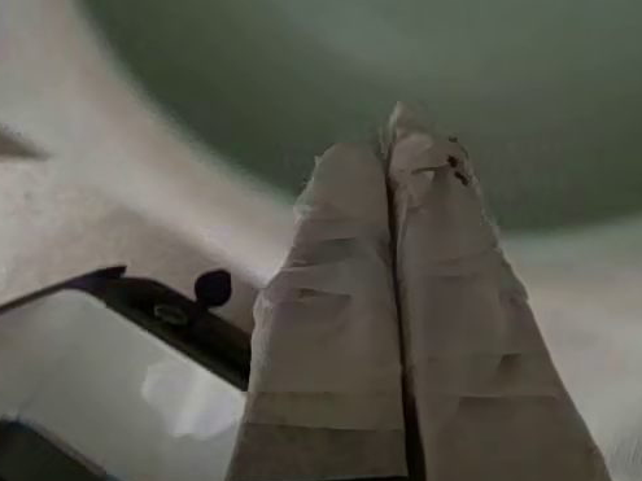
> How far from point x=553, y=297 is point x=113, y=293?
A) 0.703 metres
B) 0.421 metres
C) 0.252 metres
B)
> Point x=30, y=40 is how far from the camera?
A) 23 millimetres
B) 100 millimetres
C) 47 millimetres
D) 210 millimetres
D)
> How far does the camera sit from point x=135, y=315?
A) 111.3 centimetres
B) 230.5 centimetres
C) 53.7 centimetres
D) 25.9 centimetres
C)
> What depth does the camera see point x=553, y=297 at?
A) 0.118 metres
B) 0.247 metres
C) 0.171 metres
C)
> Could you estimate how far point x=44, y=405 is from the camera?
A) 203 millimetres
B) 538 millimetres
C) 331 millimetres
B)
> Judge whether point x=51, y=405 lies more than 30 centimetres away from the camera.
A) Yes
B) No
A)
